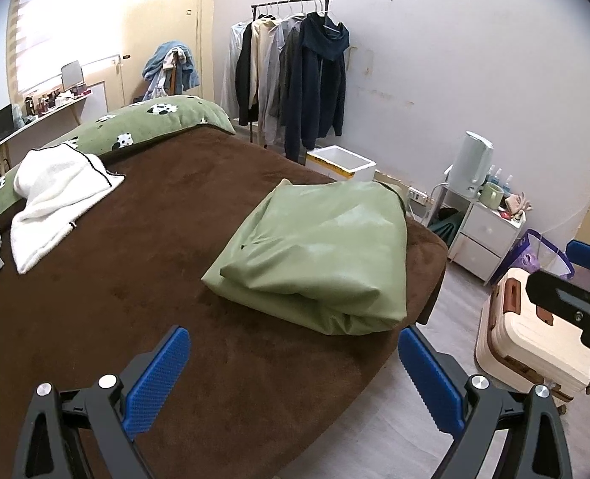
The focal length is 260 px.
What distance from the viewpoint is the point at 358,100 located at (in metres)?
1.372

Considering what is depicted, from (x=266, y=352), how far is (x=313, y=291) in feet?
0.329

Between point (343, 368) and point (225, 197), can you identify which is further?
point (225, 197)

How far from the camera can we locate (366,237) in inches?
14.89

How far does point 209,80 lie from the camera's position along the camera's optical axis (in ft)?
7.321

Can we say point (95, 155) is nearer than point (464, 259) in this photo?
Yes

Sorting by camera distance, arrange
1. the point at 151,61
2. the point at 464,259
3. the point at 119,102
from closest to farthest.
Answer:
1. the point at 464,259
2. the point at 151,61
3. the point at 119,102

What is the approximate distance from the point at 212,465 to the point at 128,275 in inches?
13.60

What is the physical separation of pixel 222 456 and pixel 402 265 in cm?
34.0

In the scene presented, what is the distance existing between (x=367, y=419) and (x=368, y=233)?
559 millimetres

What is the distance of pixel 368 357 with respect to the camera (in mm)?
310

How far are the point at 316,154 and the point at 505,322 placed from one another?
4.106 feet

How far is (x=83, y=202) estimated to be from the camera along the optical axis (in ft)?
1.805

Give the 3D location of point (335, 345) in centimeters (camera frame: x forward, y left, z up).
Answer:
(32.0, -5.4, -13.8)

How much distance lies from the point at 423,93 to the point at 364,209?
109.7 centimetres

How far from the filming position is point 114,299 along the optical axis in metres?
0.352

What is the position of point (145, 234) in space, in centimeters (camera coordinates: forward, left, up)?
(48.3, 31.3, 1.4)

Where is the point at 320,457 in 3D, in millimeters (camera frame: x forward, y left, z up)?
(502, -70, -567)

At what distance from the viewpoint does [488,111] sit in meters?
0.869

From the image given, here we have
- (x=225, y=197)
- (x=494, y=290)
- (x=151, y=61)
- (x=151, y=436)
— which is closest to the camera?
(x=151, y=436)

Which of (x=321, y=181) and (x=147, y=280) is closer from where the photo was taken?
(x=147, y=280)

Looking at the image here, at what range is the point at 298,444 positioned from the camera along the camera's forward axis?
8.80 inches

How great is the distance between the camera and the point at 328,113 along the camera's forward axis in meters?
1.414
